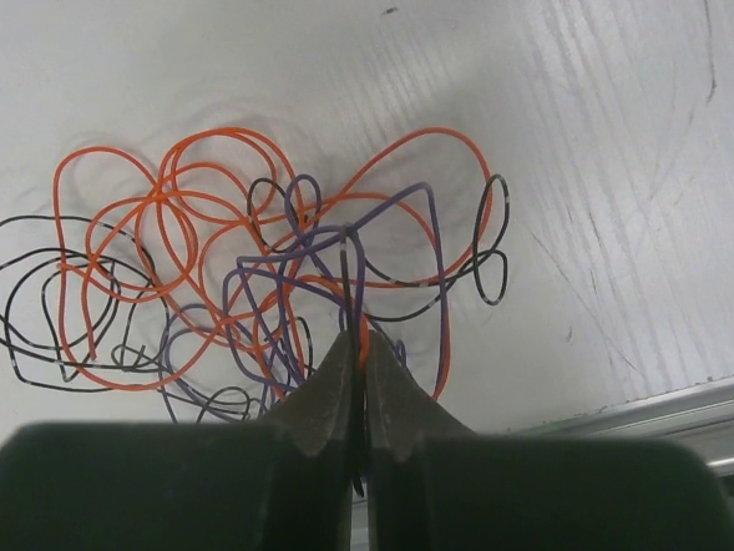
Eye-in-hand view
Prompt: Could you estimate how far the spot at pixel (497, 368) is from the camera? Reply in plain English.
Response: The spot at pixel (497, 368) has a depth from the camera of 220 mm.

Prompt: Find the depth of the spot at pixel (623, 317). Reply in plain English.
Response: From the lens, the spot at pixel (623, 317) is about 201 mm away.

Prompt: Where along the depth axis is the spot at pixel (115, 45), counting from the camera? Reply in plain English.
Response: Seen from the camera, the spot at pixel (115, 45) lies at a depth of 201 mm.

Prompt: How much distance separates the camera from the spot at pixel (203, 119)? Reply in plain English.
Response: The photo places the spot at pixel (203, 119) at a depth of 204 mm.

Prompt: The spot at pixel (176, 101) — depth? Reply in plain English.
Response: The estimated depth of the spot at pixel (176, 101) from the camera is 204 mm.

Prompt: How far does the camera sit from the spot at pixel (80, 344)? Reply in plain English.
Response: The range from the camera to the spot at pixel (80, 344) is 268 mm.

